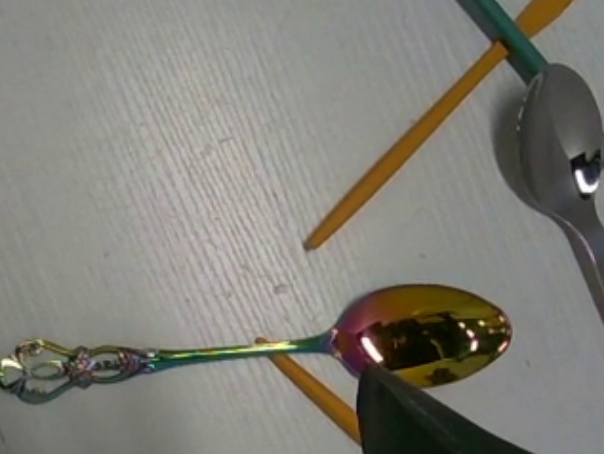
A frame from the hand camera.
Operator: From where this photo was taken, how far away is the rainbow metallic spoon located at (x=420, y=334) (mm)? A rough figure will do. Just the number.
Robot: 302
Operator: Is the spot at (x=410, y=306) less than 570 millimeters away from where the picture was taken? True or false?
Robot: True
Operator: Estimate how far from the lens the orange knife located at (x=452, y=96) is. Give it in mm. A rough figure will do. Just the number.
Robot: 341
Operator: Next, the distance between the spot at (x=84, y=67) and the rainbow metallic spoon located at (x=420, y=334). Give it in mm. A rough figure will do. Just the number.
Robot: 174
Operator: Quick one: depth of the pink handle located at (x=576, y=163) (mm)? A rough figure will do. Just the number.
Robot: 332
